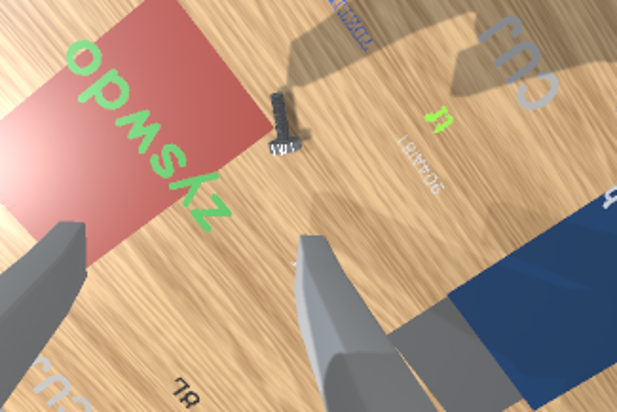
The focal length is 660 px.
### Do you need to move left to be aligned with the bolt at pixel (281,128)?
No.

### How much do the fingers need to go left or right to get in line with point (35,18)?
Should be 2.5 inches left.

